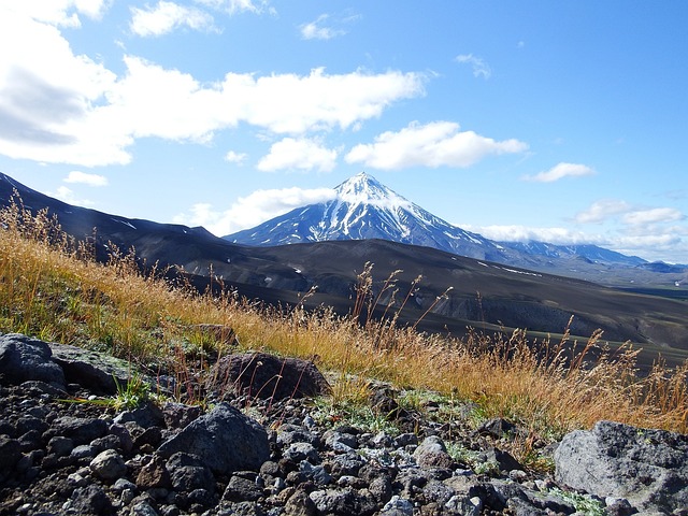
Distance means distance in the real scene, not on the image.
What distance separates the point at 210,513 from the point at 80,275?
5.49 meters

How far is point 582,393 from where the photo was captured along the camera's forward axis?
16.8ft

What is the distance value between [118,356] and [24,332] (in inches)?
31.2

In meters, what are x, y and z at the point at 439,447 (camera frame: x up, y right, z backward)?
(-1.29, 0.65, -3.27)

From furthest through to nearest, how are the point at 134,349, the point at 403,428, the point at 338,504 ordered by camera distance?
the point at 134,349 > the point at 403,428 > the point at 338,504

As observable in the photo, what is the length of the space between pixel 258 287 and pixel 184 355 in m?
63.7

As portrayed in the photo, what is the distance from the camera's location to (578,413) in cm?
492

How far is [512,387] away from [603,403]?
1.00 meters

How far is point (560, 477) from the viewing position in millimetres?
3498

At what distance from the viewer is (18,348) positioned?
3164 millimetres

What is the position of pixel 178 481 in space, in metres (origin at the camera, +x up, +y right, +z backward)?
(-1.04, -0.77, -2.23)

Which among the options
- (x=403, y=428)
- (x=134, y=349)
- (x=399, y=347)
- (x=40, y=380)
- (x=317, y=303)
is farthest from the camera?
(x=317, y=303)

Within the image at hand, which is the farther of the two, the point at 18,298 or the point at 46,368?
the point at 18,298

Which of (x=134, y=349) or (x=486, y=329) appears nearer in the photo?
(x=134, y=349)

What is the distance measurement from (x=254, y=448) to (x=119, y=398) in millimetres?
987

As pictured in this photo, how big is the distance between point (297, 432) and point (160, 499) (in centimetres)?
114

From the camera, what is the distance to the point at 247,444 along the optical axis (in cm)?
271

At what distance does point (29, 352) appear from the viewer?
3199 millimetres

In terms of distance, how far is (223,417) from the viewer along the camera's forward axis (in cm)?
275

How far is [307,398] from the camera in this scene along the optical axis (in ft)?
14.4

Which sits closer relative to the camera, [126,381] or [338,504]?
[338,504]

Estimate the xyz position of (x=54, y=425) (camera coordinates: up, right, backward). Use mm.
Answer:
(-882, -1528, -2529)

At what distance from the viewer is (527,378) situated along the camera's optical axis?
17.5 ft
